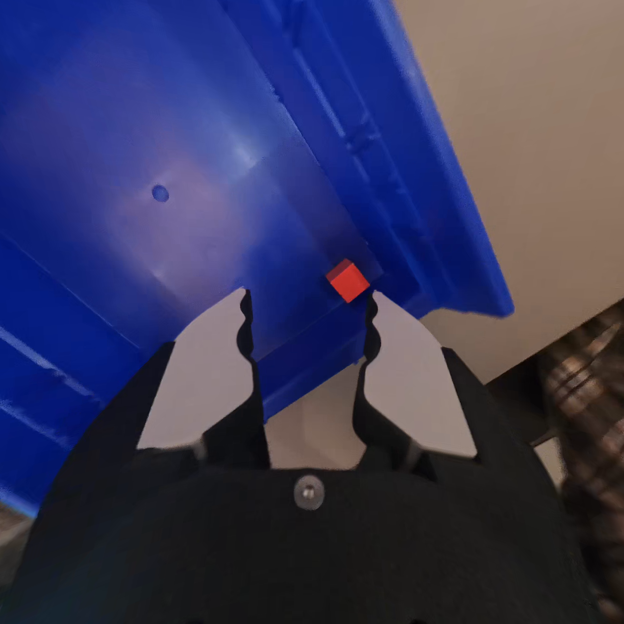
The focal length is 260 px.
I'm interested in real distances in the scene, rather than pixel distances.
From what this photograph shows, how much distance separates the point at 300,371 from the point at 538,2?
261mm

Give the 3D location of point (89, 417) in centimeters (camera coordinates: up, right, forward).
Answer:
(-5.9, -12.4, 14.6)

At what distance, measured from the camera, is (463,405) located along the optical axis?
0.071 m

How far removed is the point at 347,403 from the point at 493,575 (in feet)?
0.679

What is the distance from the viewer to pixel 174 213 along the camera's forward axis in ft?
0.548

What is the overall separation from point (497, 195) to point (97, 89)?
25.9 centimetres

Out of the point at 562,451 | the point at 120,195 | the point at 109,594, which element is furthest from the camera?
the point at 562,451

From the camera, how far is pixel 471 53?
0.159 m

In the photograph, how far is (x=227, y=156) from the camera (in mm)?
160

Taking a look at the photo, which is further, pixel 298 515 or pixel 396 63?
pixel 396 63

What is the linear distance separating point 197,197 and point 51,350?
0.122 m

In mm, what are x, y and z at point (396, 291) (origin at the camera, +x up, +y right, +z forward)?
(14, 55, 172)

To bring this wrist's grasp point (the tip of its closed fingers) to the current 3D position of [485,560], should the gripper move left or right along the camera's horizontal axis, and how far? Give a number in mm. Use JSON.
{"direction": "right", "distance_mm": 29}

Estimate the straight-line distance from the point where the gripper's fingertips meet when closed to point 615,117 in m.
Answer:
0.247

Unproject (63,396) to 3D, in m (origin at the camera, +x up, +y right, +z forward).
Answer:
(-0.046, -0.134, 0.141)

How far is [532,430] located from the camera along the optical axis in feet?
1.272

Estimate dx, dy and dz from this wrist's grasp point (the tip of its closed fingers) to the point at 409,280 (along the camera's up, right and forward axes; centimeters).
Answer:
(1.0, 6.2, 2.1)

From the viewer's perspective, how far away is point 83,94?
5.58 inches

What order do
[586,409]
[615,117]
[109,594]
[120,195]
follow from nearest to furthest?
[109,594] < [120,195] < [615,117] < [586,409]

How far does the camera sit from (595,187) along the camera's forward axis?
7.76 inches

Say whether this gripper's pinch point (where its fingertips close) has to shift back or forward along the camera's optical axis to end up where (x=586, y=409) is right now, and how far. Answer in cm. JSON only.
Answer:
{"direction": "forward", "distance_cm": 14.9}

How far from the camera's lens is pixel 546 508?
5.2 cm

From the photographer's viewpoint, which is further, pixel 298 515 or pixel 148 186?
pixel 148 186

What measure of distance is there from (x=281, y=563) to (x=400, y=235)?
13.4cm

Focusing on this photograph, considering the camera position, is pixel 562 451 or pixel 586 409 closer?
pixel 586 409

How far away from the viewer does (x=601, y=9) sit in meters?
0.158

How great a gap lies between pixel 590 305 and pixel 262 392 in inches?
11.61
